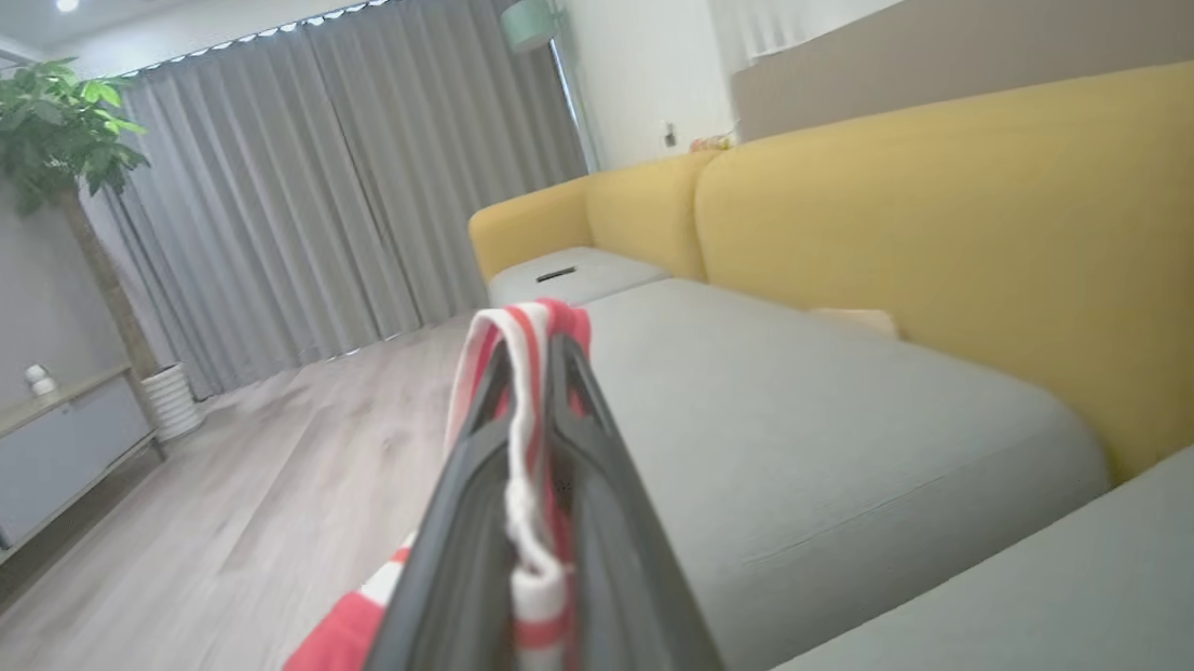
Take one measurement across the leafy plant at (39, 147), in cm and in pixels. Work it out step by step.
Actual size ≈ 65.1 cm
Edges: (21, 66), (52, 202)
Size in pixels = √((52 − 21)² + (202 − 66)²) = 139 px
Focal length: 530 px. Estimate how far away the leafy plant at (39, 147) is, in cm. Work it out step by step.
Depth = focal length × actual size ÷ size in pixels = 530 × 65.1 ÷ 139 = 248.2 cm
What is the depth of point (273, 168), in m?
3.416
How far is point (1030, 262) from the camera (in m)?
0.660
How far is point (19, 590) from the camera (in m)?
1.655
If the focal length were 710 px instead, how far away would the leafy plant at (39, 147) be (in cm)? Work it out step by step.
Depth = focal length × actual size ÷ size in pixels = 710 × 65.1 ÷ 139 = 332.5 cm
